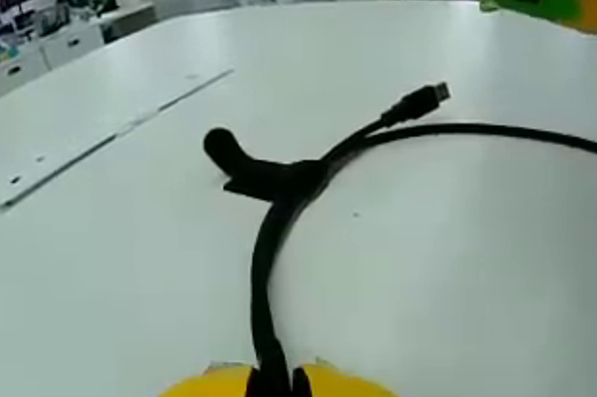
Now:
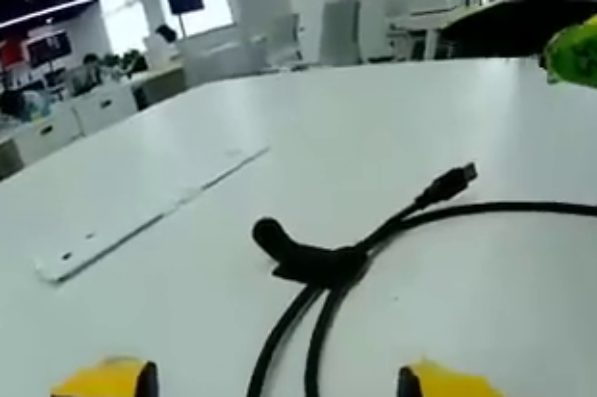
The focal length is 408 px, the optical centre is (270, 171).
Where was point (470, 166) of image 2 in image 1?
[442, 86]
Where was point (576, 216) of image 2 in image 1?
[556, 146]
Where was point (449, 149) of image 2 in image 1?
[419, 76]
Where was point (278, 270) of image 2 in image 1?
[229, 185]
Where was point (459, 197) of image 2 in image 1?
[429, 116]
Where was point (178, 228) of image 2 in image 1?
[130, 147]
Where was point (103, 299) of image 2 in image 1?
[47, 220]
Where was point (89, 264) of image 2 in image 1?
[38, 187]
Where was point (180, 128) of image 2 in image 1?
[143, 57]
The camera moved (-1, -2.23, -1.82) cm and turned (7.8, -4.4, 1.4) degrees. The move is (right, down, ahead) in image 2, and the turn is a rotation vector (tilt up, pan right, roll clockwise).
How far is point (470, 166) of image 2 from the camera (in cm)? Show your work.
In image 1: (442, 86)
Lens distortion: too large to triangulate
Depth ≈ 26.6 cm
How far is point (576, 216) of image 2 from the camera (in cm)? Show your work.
In image 1: (556, 146)
Lens distortion: too large to triangulate
Depth ≈ 20.9 cm
